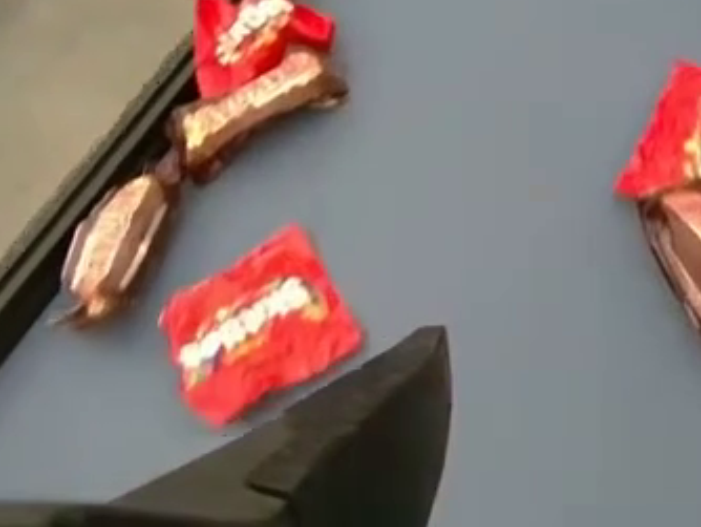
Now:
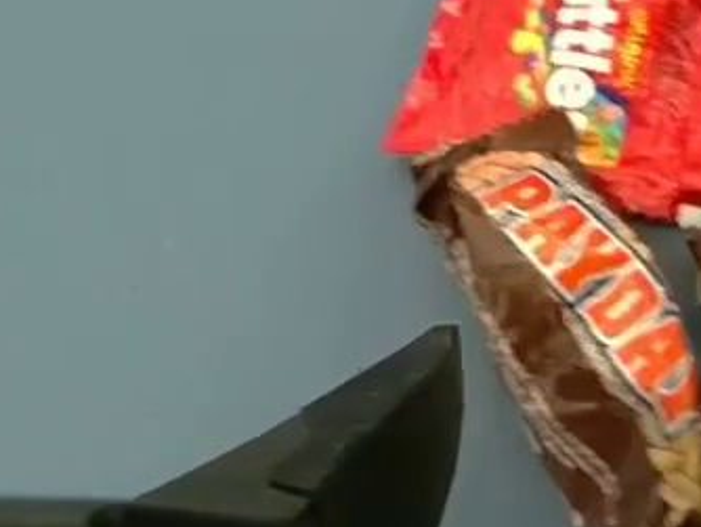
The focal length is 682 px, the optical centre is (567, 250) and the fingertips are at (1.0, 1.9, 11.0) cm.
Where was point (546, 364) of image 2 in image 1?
out of view
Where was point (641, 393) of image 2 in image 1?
out of view
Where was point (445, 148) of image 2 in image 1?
[650, 191]
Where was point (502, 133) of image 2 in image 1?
[678, 188]
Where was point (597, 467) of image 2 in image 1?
out of view
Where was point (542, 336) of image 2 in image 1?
out of view
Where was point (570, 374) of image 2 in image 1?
out of view
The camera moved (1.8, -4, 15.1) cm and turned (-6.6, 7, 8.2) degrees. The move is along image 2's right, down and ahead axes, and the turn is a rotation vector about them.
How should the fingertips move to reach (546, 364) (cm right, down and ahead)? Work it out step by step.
Same point in image 1: out of view, so can't triangulate
Depth ≈ 11.1 cm
Right of the camera = (x - centre x) * depth / focal length = (546 - 567) * 11.1 / 682 = -0.3 cm
Down from the camera = (y - centre y) * depth / focal length = (364 - 250) * 11.1 / 682 = 1.9 cm
From the fingertips = (right, down, depth) - fingertips = (-0.3, 1.9, 11.1) - (1.0, 1.9, 11.0) = (-1.3, 0.0, 0.1) cm
Would the fingertips close on that exact spot? yes
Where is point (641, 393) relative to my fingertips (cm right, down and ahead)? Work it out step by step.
Same point in image 1: out of view, so can't triangulate
Depth ≈ 10.6 cm
Right of the camera = (x - centre x) * depth / focal length = (641 - 567) * 10.6 / 682 = 1.2 cm
Down from the camera = (y - centre y) * depth / focal length = (393 - 250) * 10.6 / 682 = 2.2 cm
From the fingertips = (right, down, depth) - fingertips = (1.2, 2.2, 10.6) - (1.0, 1.9, 11.0) = (0.2, 0.3, -0.4) cm
Would the fingertips close on that exact spot? yes
